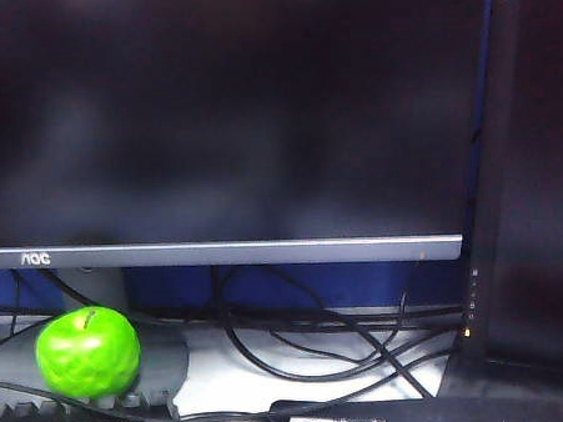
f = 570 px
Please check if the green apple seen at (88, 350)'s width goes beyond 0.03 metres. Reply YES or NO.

YES

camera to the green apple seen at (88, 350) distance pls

431 millimetres

